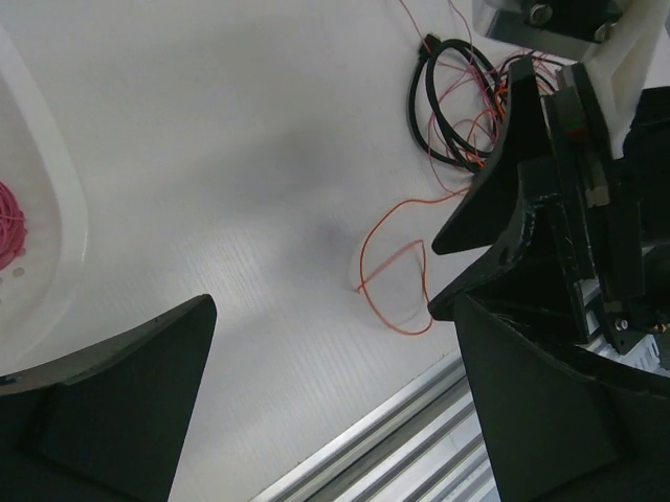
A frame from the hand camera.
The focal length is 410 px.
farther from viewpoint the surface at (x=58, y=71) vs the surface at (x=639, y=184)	surface at (x=58, y=71)
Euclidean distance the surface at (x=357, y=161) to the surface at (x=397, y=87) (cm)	8.6
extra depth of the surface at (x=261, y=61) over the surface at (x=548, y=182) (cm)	18.0
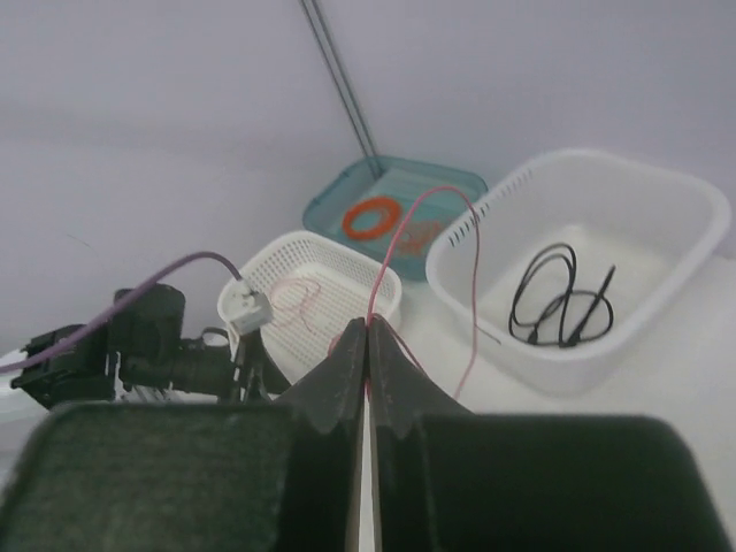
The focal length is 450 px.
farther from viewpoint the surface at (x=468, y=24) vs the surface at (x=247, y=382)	surface at (x=468, y=24)
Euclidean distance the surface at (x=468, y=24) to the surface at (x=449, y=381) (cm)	53.9
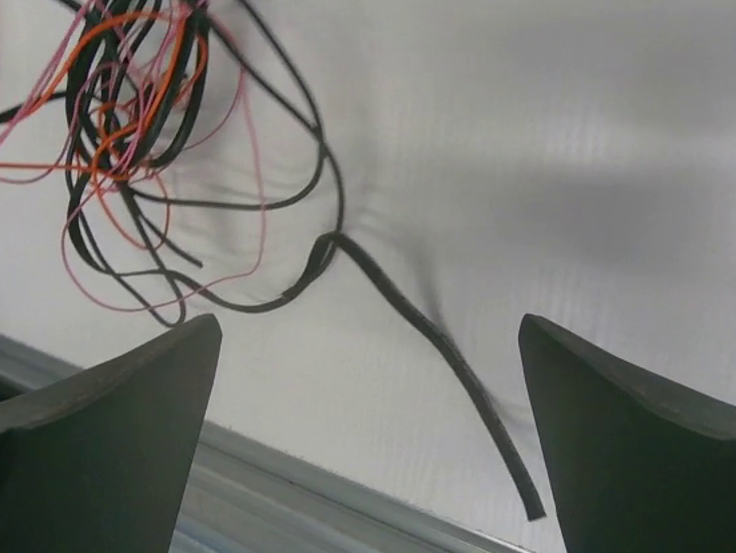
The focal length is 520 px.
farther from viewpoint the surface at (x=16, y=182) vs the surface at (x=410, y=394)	surface at (x=16, y=182)
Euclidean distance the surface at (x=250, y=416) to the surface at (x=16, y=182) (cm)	26.4
